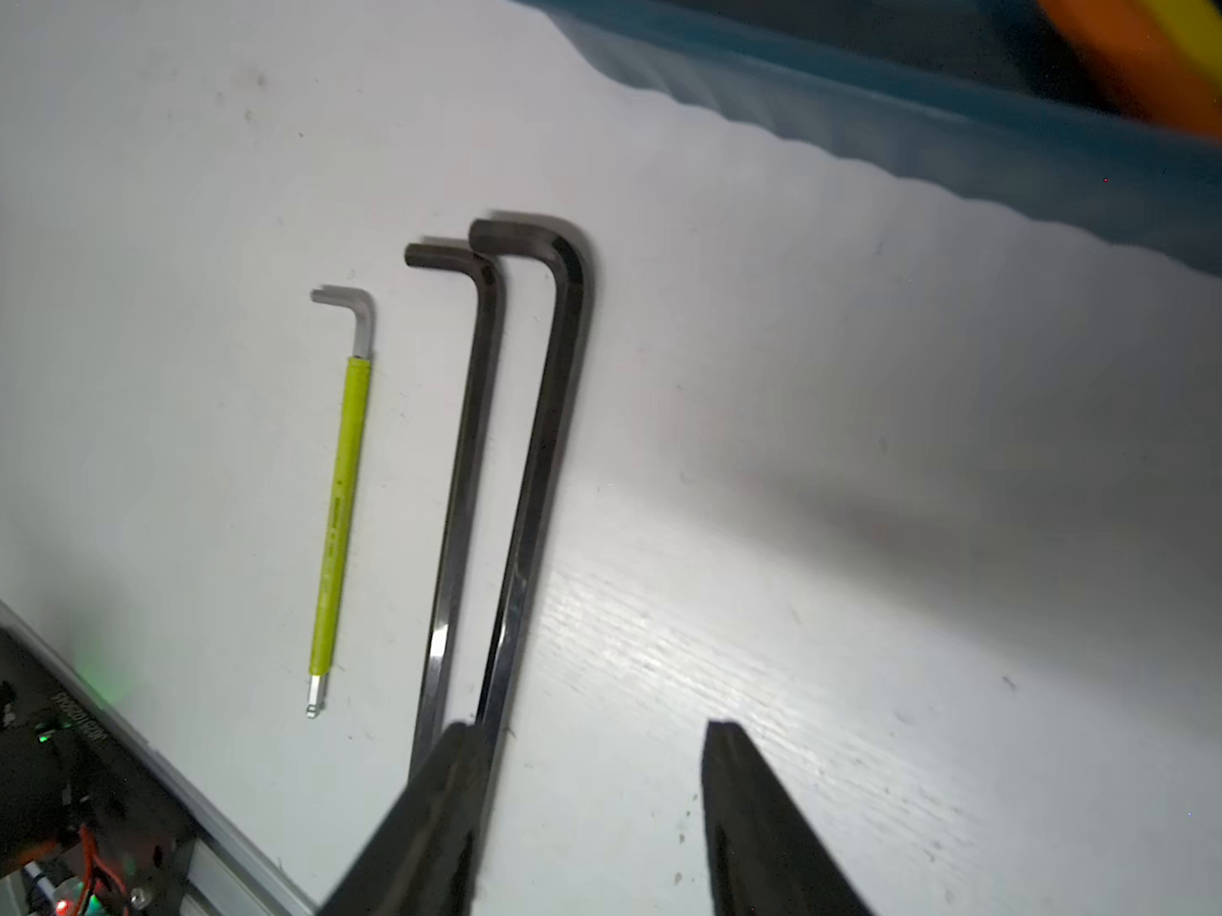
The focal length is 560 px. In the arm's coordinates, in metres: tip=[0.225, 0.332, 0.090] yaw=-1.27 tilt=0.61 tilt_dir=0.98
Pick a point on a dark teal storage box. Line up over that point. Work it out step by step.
Dark teal storage box: pixel (937, 107)
Going straight down, the gripper lands at: (691, 611)
Gap right in the picture ≈ 0.055 m
Gap up in the picture ≈ 0.102 m
Picture right, in the arm's axes = (cos(yaw), sin(yaw)) = (cos(-1.27), sin(-1.27)) = (0.296, -0.955)
Picture up, in the arm's axes = (-sin(yaw), cos(yaw)) = (0.955, 0.296)
Move = gap right × picture right + gap up × picture up = 0.055 × (0.296, -0.955) + 0.102 × (0.955, 0.296) = (0.114, -0.022) m
New position = tip + move = (0.225, 0.332) + (0.114, -0.022) = (0.339, 0.310) m
Length of the move = √(0.114² + (-0.022)²) = 0.116 m
Lined up before the move (within 0.02 m)? 0.116 ≥ 0.02, so no
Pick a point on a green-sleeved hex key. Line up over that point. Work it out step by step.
Green-sleeved hex key: pixel (352, 298)
Going straight down, the gripper lands at: (691, 611)
Gap right in the picture ≈ -0.135 m
Gap up in the picture ≈ 0.099 m
Picture right, in the arm's axes = (cos(yaw), sin(yaw)) = (cos(-1.27), sin(-1.27)) = (0.296, -0.955)
Picture up, in the arm's axes = (-sin(yaw), cos(yaw)) = (0.955, 0.296)
Move = gap right × picture right + gap up × picture up = -0.135 × (0.296, -0.955) + 0.099 × (0.955, 0.296) = (0.055, 0.158) m
New position = tip + move = (0.225, 0.332) + (0.055, 0.158) = (0.280, 0.490) m
Length of the move = √(0.055² + 0.158²) = 0.167 m
Lined up before the move (within 0.02 m)? 0.167 ≥ 0.02, so no
